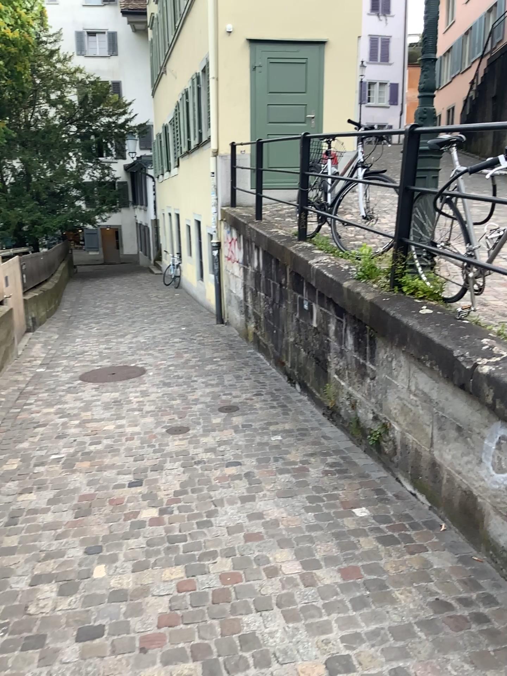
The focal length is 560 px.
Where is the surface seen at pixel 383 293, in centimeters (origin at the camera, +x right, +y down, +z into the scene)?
(82, -23, 352)

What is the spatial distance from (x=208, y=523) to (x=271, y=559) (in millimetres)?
485

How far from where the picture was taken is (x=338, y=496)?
3229 mm

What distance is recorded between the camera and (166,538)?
9.37 ft

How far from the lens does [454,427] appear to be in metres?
2.75

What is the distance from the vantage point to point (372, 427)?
3764mm

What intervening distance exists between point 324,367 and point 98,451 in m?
1.90

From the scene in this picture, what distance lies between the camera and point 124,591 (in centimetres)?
245

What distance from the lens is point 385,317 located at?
3.28m

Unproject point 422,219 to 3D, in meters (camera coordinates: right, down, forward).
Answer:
(1.07, -0.70, 3.54)

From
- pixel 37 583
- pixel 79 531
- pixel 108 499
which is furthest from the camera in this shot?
pixel 108 499

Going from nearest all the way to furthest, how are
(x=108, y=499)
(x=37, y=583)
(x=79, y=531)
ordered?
(x=37, y=583) → (x=79, y=531) → (x=108, y=499)

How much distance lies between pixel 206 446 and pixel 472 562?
2021 millimetres

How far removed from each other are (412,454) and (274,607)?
1303 mm

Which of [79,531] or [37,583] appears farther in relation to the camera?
[79,531]

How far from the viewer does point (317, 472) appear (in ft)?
11.7

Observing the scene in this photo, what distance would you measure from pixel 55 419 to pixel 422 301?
126 inches

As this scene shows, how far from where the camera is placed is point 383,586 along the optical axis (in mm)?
2400

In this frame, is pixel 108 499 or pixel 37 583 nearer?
pixel 37 583

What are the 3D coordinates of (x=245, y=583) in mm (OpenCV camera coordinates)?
(-30, 1110, 2463)

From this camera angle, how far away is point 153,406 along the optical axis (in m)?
4.99

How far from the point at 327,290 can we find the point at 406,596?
2.28 meters
